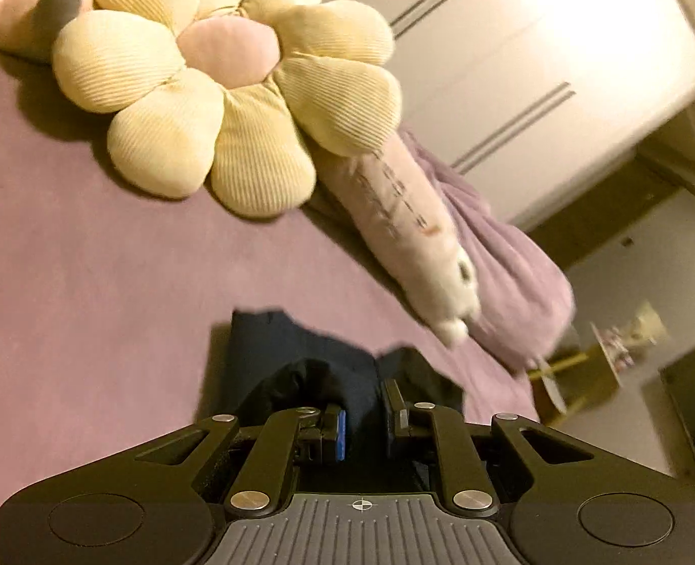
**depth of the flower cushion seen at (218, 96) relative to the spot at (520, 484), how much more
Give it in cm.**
Approx. 37.6 centimeters

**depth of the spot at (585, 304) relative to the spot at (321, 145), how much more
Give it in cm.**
Approx. 202.8 centimeters

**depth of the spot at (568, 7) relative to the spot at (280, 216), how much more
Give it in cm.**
Approx. 77.4 centimeters

